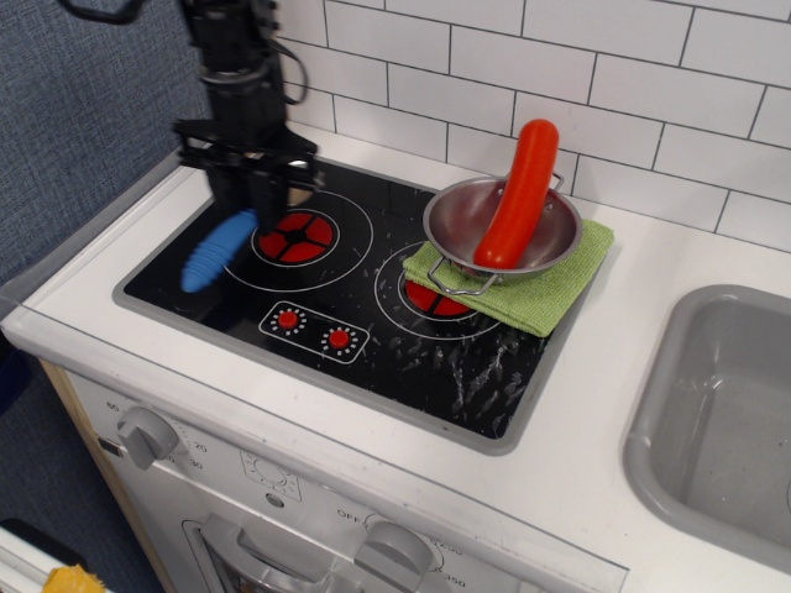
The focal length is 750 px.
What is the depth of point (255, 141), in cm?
45.4
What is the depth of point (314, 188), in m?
0.47
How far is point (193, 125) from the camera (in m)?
0.48
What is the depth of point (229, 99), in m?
0.44
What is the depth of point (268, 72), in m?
0.45
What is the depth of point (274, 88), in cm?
46.2
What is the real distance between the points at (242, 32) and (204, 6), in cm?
2.6
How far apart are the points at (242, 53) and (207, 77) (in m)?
0.03
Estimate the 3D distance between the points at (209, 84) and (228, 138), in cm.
3.9
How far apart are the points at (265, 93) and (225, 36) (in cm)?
4.5
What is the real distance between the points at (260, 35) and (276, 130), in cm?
6.5
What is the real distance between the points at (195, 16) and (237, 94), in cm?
4.7
